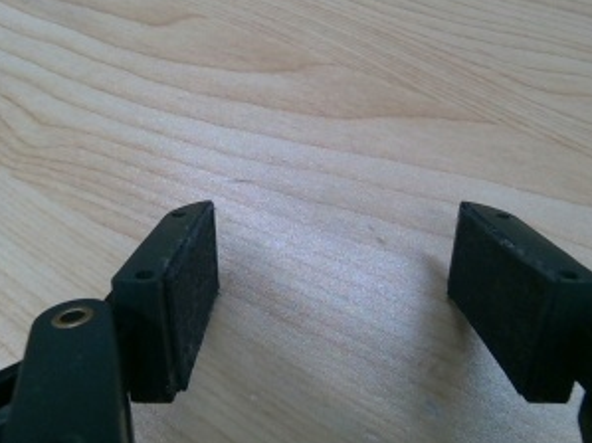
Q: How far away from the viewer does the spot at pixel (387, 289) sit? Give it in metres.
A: 0.112 m.
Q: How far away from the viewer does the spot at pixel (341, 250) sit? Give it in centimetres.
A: 11.7 cm.
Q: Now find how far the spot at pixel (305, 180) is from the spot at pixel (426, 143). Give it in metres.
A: 0.040 m.
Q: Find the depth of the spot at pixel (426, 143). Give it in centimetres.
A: 13.2 cm.
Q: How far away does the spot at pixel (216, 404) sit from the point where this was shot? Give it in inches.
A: 3.9 in.
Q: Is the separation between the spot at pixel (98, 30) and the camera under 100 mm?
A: No.
